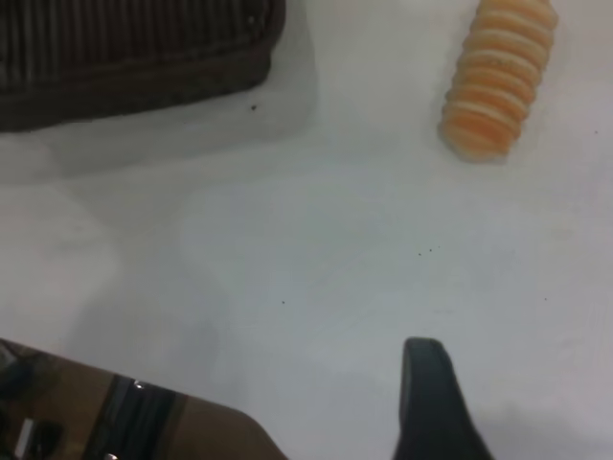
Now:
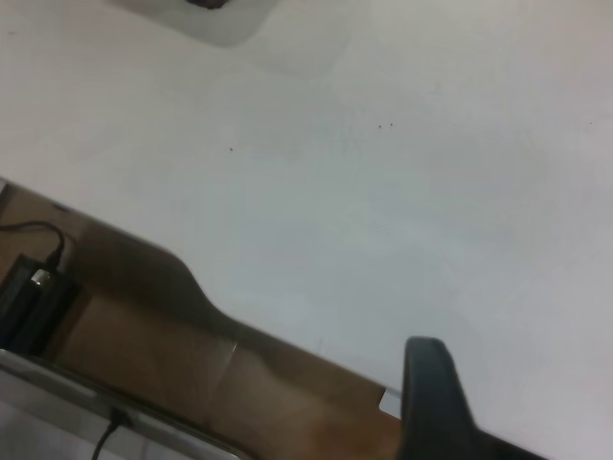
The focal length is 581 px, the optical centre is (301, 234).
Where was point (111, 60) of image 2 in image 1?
[172, 242]
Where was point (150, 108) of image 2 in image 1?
[212, 280]
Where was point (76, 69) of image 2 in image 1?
[143, 256]
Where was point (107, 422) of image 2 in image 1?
out of view
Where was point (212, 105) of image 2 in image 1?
[265, 267]
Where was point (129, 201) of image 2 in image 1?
[206, 372]
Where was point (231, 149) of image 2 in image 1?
[289, 306]
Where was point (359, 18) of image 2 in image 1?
[387, 158]
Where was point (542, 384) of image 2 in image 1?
out of view
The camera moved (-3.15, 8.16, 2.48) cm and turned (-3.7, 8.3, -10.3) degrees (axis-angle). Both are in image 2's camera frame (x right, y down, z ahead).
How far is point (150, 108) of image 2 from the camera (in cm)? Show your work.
Same point in image 1: (212, 280)
Lens distortion: small
Without the rotation = (212, 280) rotated by (3.7, -8.3, 10.3) degrees = (120, 219)
Disparity in y = 219 - 108 = 111 px
Pixels from centre = 219 - 234 = -15 px
Depth = (focal length * move down - pixels from centre * move ahead) / disparity = (581 * 8.16 - (-15) * 2.48) / 111 = (4740.96 - (-37.2)) / 111 = 4778.16 / 111 = 43.0 cm
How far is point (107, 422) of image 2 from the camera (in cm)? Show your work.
Same point in image 1: out of view, so can't triangulate
Depth by eye ≈ 72.9 cm
